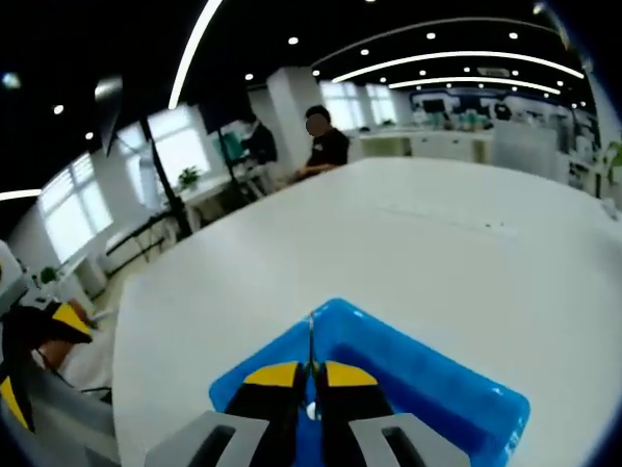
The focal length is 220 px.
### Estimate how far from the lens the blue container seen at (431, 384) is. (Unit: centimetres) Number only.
10.3

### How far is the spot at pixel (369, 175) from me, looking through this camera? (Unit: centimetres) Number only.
72.8

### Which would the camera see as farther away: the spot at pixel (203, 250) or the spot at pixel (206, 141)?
spot at pixel (206, 141)

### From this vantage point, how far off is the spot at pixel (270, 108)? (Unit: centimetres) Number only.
379.5

